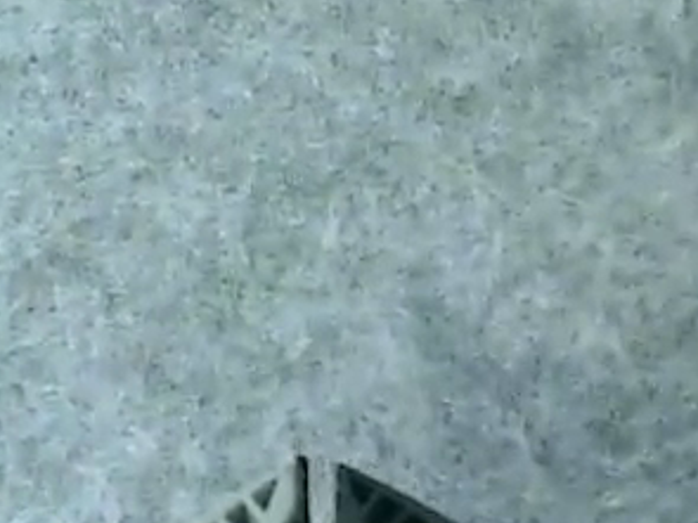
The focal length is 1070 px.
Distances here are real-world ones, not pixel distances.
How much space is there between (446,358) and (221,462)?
1.64 inches

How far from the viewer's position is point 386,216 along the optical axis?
184 mm

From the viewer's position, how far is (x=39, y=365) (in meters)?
0.187

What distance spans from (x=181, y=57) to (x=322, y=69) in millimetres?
25

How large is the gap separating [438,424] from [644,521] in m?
0.037

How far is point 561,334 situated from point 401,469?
3.5 centimetres

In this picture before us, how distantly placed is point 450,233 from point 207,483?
5.9 cm

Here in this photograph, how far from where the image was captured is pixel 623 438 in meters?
0.169

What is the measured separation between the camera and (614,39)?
184mm

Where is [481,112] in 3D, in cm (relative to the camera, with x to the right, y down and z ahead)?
(2.3, -2.5, 18.5)

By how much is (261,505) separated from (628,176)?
0.293ft

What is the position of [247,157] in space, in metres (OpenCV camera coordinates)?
(-0.018, -0.018, 0.190)

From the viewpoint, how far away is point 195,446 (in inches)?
7.09

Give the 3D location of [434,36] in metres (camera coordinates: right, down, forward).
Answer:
(0.015, -0.039, 0.189)

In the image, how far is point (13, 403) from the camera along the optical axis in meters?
0.186

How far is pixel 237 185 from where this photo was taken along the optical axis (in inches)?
7.44

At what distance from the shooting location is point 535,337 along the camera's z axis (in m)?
0.175

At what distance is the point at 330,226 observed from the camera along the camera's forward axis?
0.185 meters
